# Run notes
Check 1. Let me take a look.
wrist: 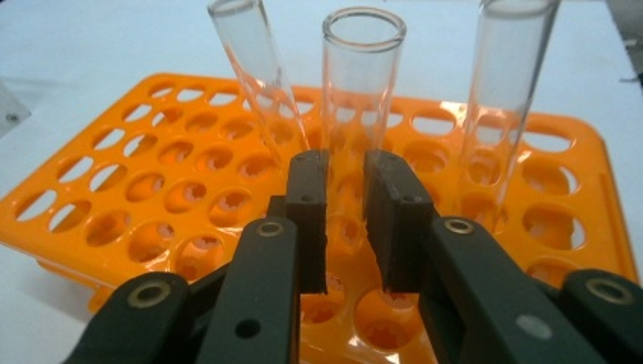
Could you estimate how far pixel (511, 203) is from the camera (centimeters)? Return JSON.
{"answer_cm": 11.5}
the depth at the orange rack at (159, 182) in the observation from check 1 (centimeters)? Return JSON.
{"answer_cm": 14.8}
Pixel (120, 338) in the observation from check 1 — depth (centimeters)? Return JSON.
{"answer_cm": 4.9}
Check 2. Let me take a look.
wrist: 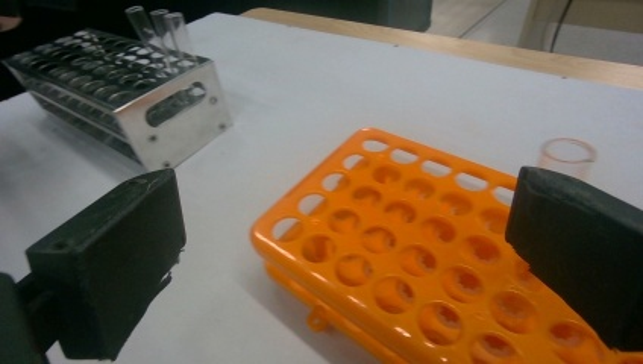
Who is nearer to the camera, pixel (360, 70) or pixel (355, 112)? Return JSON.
{"answer": "pixel (355, 112)"}
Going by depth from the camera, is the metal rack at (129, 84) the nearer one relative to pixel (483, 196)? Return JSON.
{"answer": false}
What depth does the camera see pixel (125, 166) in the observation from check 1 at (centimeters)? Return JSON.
{"answer_cm": 15.4}
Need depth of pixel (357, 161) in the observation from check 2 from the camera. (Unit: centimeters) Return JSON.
{"answer_cm": 22.8}
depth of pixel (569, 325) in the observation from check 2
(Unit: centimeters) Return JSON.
{"answer_cm": 13.3}
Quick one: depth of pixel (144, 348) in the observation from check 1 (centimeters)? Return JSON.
{"answer_cm": 4.8}
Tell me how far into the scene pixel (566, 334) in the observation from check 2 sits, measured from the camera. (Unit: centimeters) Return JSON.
{"answer_cm": 13.1}
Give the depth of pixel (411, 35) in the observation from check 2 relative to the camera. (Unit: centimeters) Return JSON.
{"answer_cm": 51.7}
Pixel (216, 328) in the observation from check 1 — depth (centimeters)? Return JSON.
{"answer_cm": 4.9}
